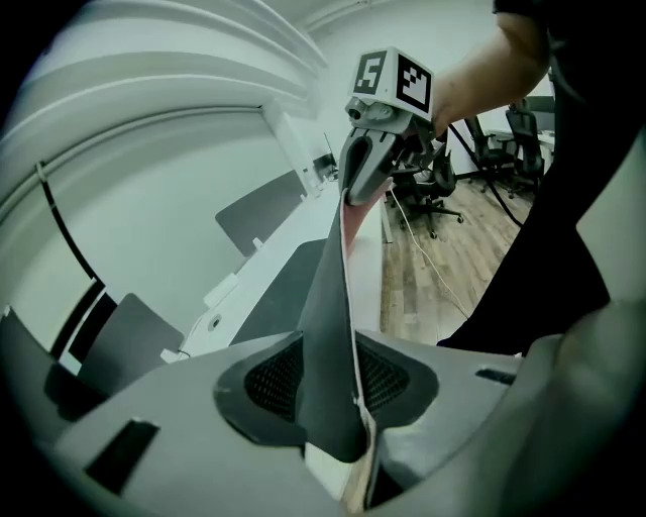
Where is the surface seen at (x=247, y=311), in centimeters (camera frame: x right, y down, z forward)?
(-21.6, 15.6, 39.1)

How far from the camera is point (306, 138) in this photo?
1525mm

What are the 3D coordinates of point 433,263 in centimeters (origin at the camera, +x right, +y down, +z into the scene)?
(90.1, 5.5, 110.7)

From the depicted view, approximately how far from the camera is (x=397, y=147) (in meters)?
0.143

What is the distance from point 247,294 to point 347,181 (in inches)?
17.57

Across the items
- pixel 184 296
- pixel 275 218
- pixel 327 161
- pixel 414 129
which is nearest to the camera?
pixel 414 129

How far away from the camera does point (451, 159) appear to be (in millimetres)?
1655

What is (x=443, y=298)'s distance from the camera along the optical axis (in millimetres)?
863

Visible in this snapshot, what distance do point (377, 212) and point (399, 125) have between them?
15.99 inches

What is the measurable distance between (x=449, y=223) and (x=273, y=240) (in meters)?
1.716

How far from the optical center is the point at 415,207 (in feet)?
5.486

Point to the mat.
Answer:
(327,303)

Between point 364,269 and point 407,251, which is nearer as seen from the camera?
point 364,269

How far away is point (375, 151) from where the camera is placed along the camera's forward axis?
6.10 inches

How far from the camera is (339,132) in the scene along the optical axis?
194.7 centimetres

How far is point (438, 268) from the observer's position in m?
1.050

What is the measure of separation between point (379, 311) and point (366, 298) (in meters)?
0.036

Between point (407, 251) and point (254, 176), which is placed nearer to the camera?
point (254, 176)
